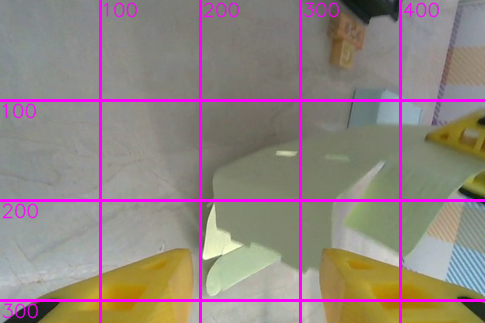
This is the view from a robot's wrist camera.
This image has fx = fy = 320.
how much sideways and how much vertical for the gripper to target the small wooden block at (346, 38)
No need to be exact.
4 inches to the right; 1 inch up
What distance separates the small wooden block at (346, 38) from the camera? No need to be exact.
15 inches
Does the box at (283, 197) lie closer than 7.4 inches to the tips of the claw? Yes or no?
yes
